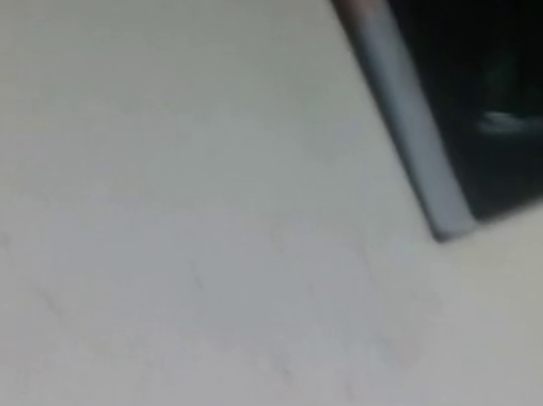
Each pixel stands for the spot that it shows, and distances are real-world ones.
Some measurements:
**Question:** how far between the spot at pixel (215, 327) and the spot at pixel (142, 267)
Tell me briefly.
**Answer:** Somewhere around 2.3 centimetres.

**Question:** Depth of the spot at pixel (215, 327) from the viewer? Tell me briefly.
**Answer:** 28.8 centimetres from the camera.

**Question:** How far is the spot at pixel (191, 319) from the spot at pixel (82, 58)? Tell me briefly.
**Answer:** Close to 7.0 centimetres.

**Question:** How far is the spot at pixel (259, 128) located from the spot at pixel (235, 281)? Tell me briefly.
**Answer:** About 3.8 centimetres apart.

**Question:** What's the distance from my viewpoint to the spot at pixel (235, 281)? Answer in a sentence.
**Answer:** Its depth is about 29.0 centimetres.

**Question:** From where this photo was taken, how far away is the spot at pixel (191, 319)? Tell me briefly.
**Answer:** About 28.8 centimetres from the camera.

